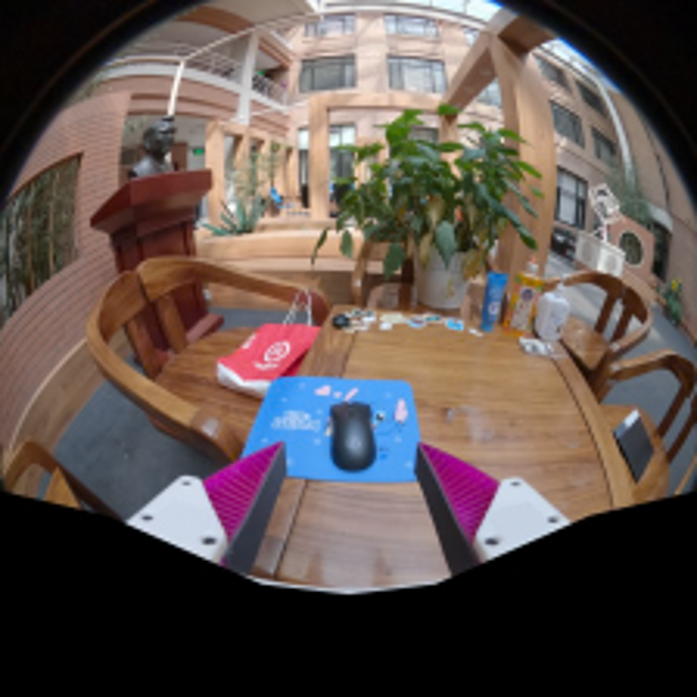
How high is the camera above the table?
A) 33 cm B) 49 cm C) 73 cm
A
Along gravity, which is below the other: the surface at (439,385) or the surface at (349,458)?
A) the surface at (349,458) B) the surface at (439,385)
B
